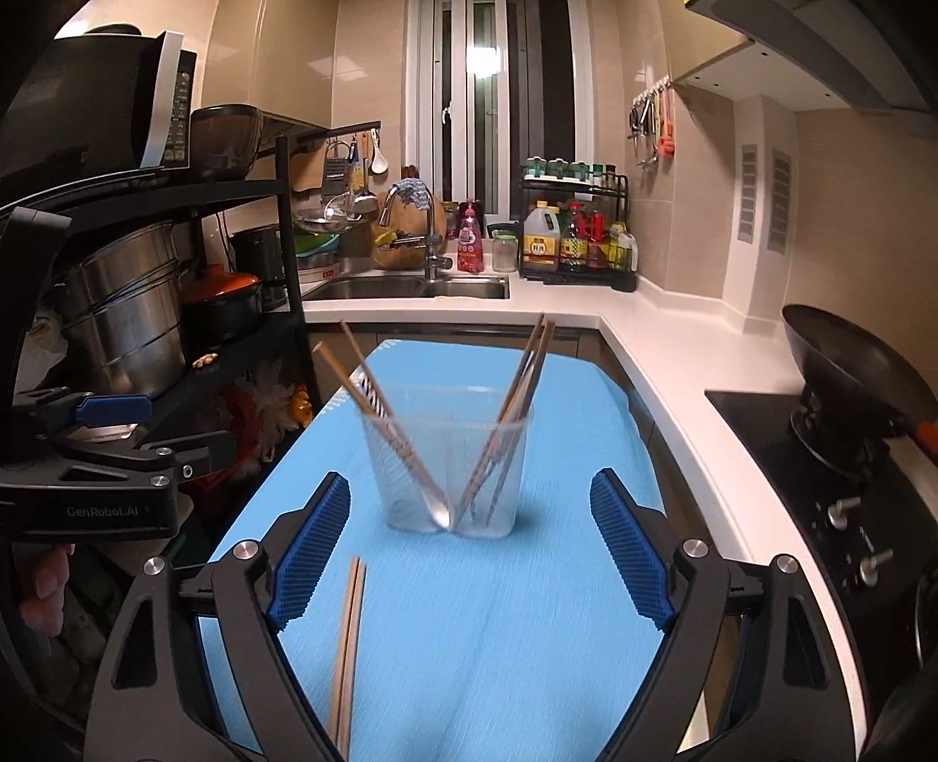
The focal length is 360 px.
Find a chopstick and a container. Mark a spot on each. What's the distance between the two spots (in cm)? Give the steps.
Chopstick: pixel (343, 676), depth ≈ 21.4 cm
Container: pixel (447, 427), depth ≈ 29.0 cm
Difference in the image plane ≈ 22.8 cm
Depth difference = 29.0 - 21.4 = 7.6 cm
Total distance = sqrt(difference in the image plane^2 + depth difference^2) = sqrt(22.8^2 + 7.6^2) = 24.0 cm
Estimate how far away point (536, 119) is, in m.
1.157
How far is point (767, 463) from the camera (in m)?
0.343
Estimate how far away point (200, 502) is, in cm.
58.9
